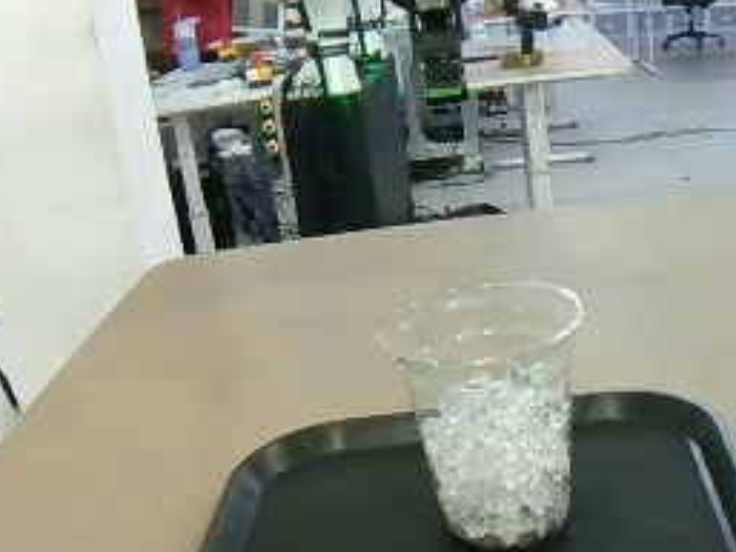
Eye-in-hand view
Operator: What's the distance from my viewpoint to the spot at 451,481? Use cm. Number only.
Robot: 44
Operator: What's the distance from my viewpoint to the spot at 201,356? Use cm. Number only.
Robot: 76
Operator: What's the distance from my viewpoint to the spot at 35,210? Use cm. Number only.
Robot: 203
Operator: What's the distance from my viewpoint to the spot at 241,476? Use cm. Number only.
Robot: 54
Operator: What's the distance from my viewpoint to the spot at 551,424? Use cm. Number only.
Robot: 43
